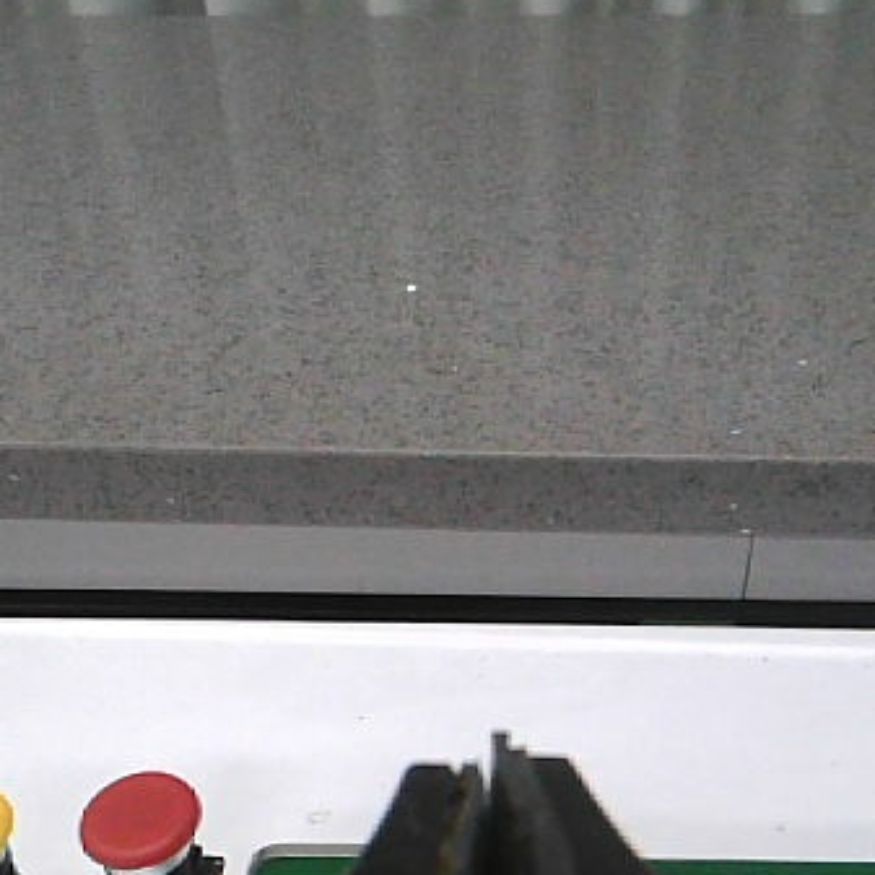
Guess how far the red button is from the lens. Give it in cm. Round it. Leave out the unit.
42
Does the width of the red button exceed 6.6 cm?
nope
